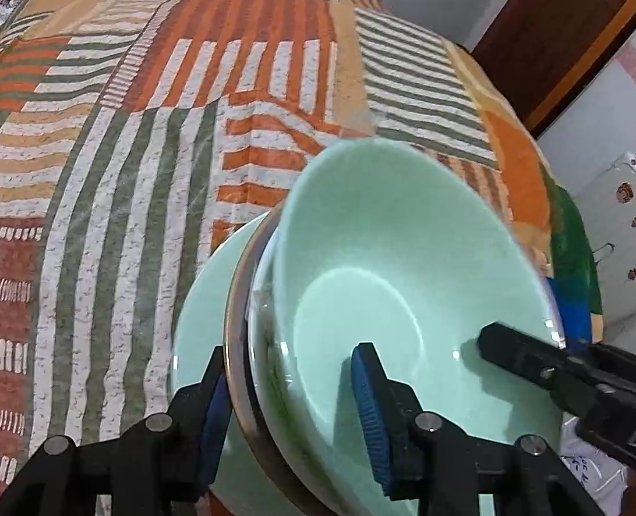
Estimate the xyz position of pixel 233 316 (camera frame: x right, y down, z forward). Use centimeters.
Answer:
(-2.4, 1.7, 10.0)

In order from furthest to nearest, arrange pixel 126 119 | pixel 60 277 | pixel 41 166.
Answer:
pixel 126 119, pixel 41 166, pixel 60 277

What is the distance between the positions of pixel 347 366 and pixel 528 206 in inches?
10.34

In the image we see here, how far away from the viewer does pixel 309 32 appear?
0.300 meters

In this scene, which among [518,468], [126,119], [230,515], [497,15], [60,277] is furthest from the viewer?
[497,15]

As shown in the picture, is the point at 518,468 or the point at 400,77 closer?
the point at 518,468

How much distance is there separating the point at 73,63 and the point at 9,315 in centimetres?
22.8

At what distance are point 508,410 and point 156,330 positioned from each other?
177mm

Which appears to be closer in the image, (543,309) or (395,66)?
(543,309)

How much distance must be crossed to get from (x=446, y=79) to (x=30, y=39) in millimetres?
455

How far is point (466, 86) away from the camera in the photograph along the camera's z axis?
0.358m

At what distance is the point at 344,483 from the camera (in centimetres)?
8.0

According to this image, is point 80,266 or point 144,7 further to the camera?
point 144,7

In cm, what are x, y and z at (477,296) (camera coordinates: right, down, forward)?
(7.7, 1.8, 15.9)

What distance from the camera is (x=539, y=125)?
1150 mm

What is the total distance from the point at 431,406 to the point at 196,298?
0.114 metres

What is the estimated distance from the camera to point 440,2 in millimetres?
1622

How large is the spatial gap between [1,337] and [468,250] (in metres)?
0.250

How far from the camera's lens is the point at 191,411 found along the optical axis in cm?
7.8

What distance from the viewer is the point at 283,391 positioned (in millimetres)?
83

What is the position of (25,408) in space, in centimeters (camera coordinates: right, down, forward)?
(-15.1, 7.9, 12.7)

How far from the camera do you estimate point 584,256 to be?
1.058 feet

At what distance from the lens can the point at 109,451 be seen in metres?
0.063
